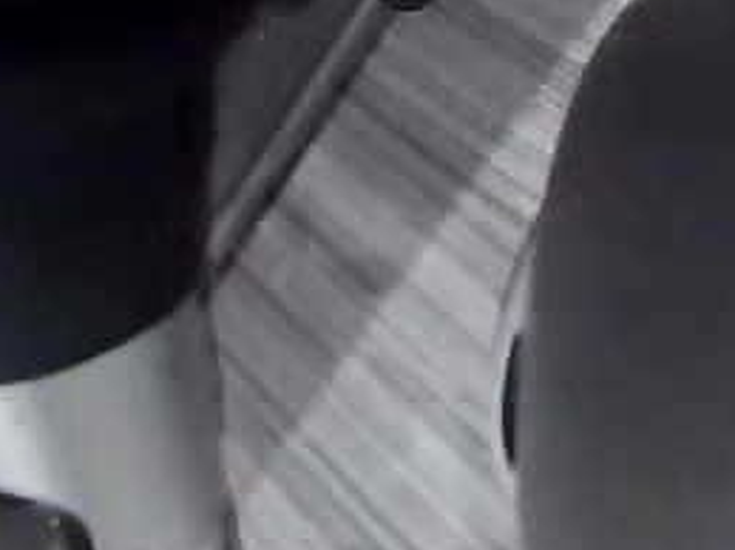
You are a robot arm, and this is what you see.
Guess how far the spot at (583, 455) is from the lens. (in centimetres) No need to be exact. Leave out the unit. Answer: 13
Guess how far the spot at (716, 41) is from the lens. (in centimetres) No need to be exact. Leave out the unit. Answer: 10
Guess how far the spot at (55, 523) is from the lens. (in centimetres) No need to be exact. Leave out the unit. Answer: 8
Guess how far the spot at (685, 324) is from the lens. (in centimetres) No need to be exact. Leave out the unit. Answer: 12
Guess how far the spot at (654, 296) is from the lens. (in centimetres) No need to be exact. Leave out the unit. Answer: 12
Guess how far the spot at (418, 421) is from the lens. (in centimetres) No need to be exact. Leave out the unit. Answer: 71
How much distance separates the camera from the spot at (651, 483)? (in centimetres) No need to be exact. Leave out the unit. Answer: 12
